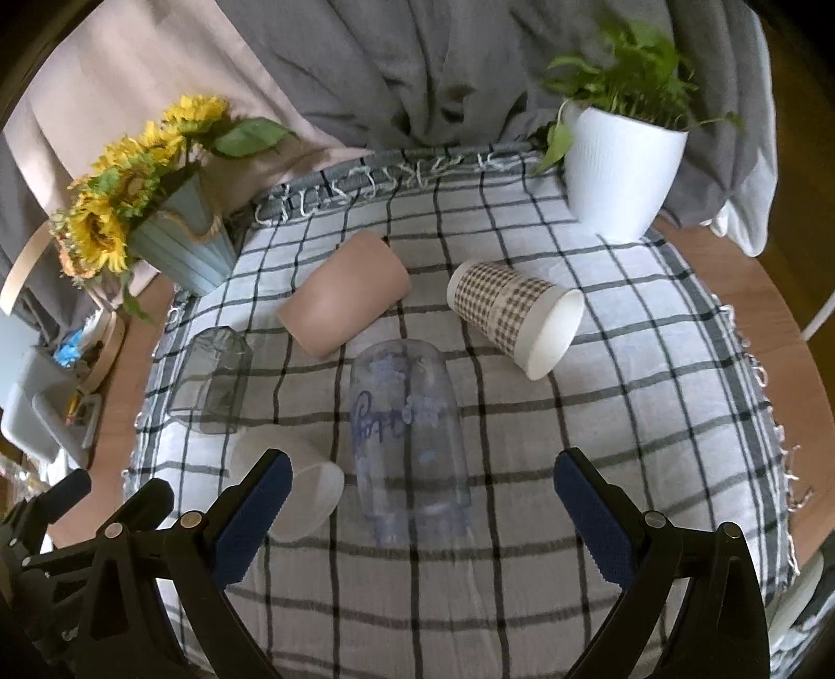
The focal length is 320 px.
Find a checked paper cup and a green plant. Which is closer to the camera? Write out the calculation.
Checked paper cup: pixel (517, 316), depth ≈ 20.7 cm
Green plant: pixel (621, 173), depth ≈ 23.1 cm
Depths: 20.7 < 23.1
Answer: checked paper cup
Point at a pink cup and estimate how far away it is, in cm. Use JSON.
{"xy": [342, 293], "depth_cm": 25.4}
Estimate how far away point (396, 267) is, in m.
0.260
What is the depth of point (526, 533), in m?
0.188
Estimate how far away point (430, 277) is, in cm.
32.0
